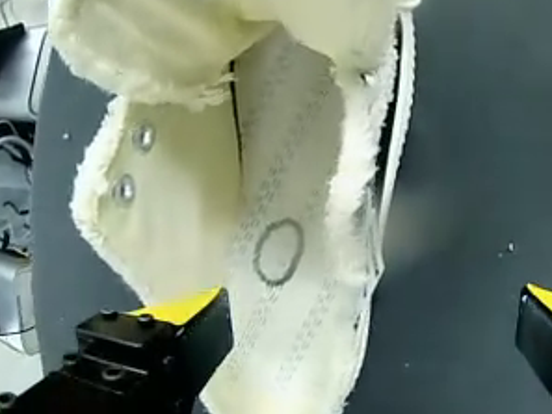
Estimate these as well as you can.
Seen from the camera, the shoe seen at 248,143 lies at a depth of 8 inches.
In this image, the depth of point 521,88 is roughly 7 inches.
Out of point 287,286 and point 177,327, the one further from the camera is point 287,286.
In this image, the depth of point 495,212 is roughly 7 inches.
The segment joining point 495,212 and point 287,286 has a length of 4 inches.
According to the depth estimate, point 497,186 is 7 inches from the camera.
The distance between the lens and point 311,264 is 7 inches.
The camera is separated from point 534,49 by 7 inches.
